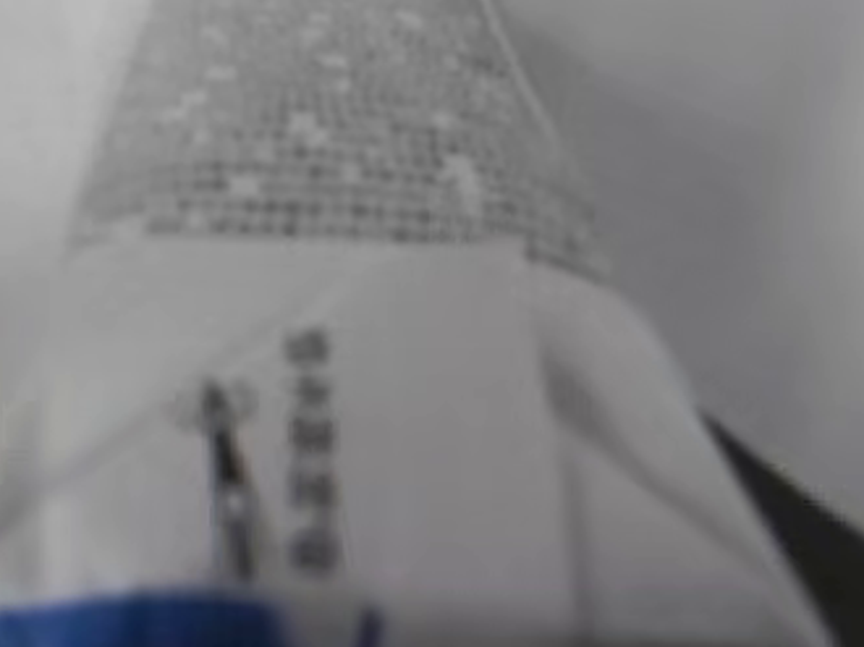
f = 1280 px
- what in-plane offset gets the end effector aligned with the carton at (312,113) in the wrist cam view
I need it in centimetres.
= 0.4 to the right, 4.0 up
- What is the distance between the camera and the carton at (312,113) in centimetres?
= 8.5
